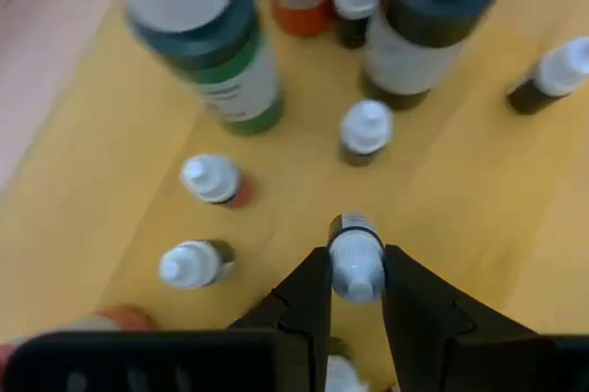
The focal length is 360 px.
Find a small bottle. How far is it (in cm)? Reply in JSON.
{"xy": [574, 61], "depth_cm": 12.7}
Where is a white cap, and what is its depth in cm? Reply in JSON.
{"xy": [366, 125], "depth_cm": 12.5}
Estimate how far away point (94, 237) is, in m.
0.162
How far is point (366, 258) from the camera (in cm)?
9.5
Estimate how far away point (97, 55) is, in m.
0.170
